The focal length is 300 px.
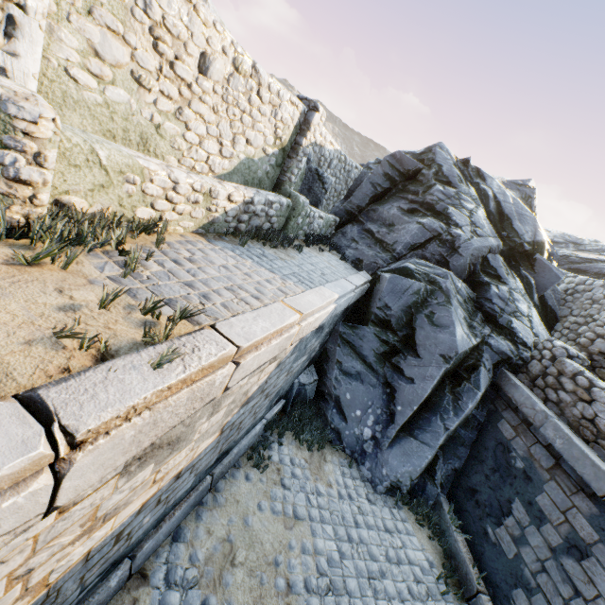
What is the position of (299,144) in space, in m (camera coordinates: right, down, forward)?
(-0.08, -3.94, 7.53)

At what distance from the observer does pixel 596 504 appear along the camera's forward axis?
4.85 m

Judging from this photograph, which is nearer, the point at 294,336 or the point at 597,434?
the point at 294,336

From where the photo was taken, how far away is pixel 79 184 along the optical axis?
10.5ft

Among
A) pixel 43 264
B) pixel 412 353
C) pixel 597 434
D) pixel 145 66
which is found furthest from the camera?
pixel 412 353

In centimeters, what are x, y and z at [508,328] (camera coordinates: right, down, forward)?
(515, 65, 758)

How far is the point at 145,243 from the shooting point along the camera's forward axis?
12.9 feet

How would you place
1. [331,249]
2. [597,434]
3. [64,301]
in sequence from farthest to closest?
[331,249] > [597,434] > [64,301]

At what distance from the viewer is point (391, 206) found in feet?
32.9

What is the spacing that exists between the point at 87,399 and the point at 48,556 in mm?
1241

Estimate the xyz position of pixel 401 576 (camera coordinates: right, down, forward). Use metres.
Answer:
(1.72, 4.77, 5.27)

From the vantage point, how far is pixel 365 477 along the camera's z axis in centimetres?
680

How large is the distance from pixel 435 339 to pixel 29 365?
7.15 meters

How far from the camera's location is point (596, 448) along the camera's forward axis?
530cm

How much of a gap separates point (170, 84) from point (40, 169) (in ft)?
8.39

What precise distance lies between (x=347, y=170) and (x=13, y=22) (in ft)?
33.7

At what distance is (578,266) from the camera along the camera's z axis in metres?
14.1

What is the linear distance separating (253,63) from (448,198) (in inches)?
253

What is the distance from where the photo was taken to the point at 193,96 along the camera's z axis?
4.68 meters

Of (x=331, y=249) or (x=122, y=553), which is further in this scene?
(x=331, y=249)

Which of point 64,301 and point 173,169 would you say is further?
point 173,169

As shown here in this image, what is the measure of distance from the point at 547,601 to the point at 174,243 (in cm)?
788

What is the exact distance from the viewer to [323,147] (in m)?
9.05
